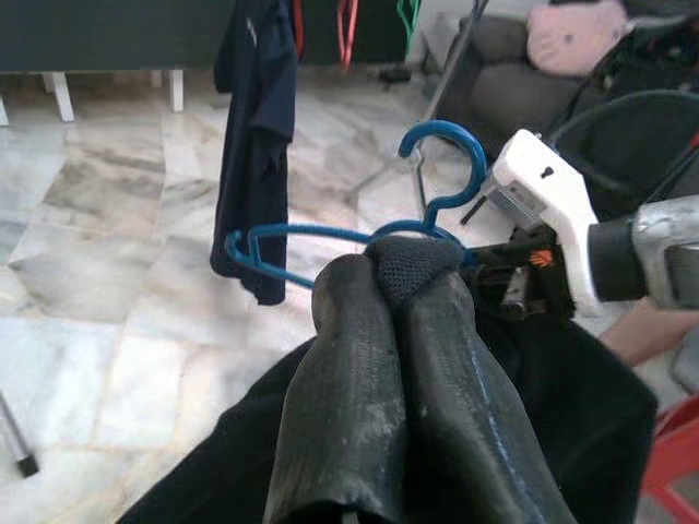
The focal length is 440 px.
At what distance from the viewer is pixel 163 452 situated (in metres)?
0.82

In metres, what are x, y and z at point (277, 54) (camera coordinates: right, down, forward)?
(-0.117, -0.336, 0.673)

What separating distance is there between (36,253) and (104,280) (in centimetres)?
19.4

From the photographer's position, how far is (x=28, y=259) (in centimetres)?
106.6

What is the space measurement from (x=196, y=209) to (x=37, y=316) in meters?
0.52

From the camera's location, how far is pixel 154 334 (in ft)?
3.25

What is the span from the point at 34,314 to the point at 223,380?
1.485ft

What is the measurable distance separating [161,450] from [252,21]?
77.7cm

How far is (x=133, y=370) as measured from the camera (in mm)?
921

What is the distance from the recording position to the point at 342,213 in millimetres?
1428

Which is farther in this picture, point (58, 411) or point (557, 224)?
point (58, 411)

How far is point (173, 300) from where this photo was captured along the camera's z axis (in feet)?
3.51

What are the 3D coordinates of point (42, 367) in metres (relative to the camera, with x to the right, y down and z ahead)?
(-0.639, 0.201, 0.884)

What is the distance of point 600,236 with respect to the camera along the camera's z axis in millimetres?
244

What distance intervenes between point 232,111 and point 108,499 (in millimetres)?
708

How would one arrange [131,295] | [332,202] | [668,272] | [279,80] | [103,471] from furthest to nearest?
[332,202] → [131,295] → [103,471] → [279,80] → [668,272]

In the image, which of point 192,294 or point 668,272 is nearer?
point 668,272

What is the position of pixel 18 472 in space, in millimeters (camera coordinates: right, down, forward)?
(-577, 349, 744)

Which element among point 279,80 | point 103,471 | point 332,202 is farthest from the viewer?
point 332,202

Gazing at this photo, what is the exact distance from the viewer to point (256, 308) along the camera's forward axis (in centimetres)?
111.0

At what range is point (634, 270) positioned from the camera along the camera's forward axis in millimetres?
238

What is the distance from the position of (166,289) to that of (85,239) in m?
0.28
